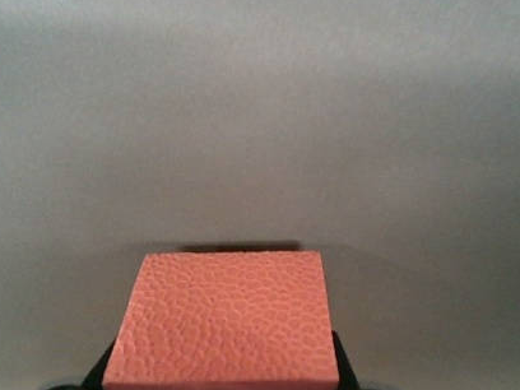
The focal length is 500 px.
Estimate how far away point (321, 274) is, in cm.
15.2
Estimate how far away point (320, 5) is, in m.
0.153
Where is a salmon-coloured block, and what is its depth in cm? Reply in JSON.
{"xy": [221, 380], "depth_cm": 11.7}
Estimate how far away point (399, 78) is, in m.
0.160
